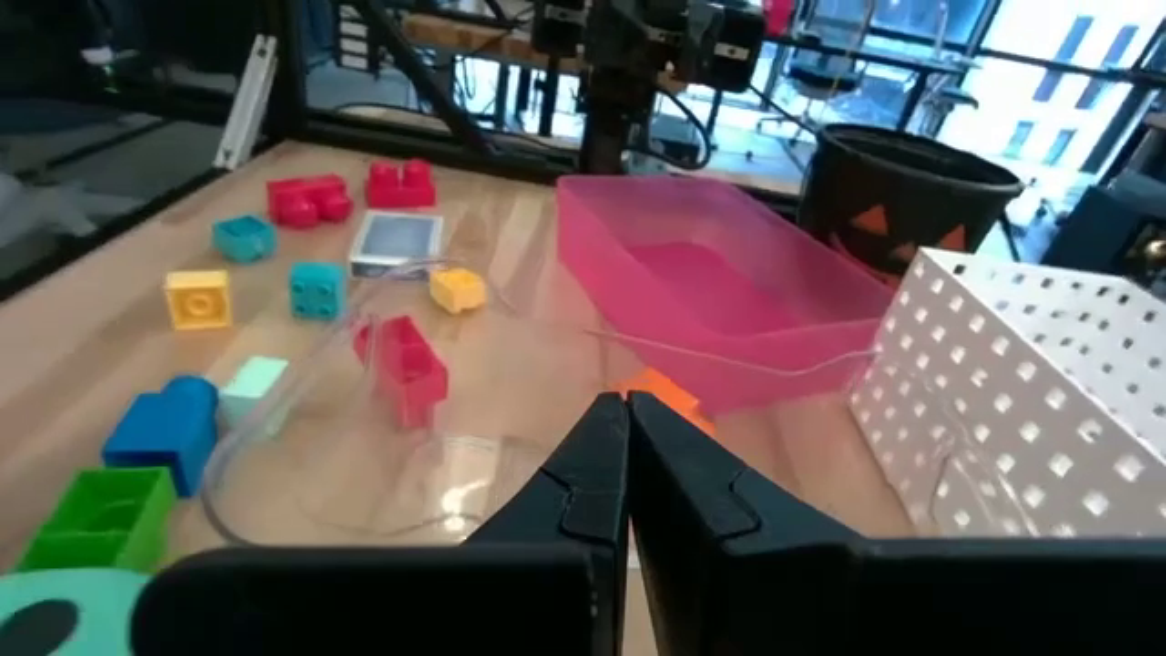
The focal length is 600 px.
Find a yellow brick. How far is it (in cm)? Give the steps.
Pixel: (195, 288)
Opposite edges: (195, 272), (200, 328)
Size in pixels = sqrt((200 - 195)**2 + (328 - 272)**2) = 56 px
True size ~ 3.6 cm
Distance from the camera = focal length * true size / size in pixels = 600 * 3.6 / 56 = 38.6 cm
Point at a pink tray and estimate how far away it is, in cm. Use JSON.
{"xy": [711, 281], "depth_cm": 55.4}
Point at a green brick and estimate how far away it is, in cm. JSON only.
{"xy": [102, 531], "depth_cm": 22.2}
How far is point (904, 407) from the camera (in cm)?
35.4
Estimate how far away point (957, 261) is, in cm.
36.3
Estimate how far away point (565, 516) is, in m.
0.06
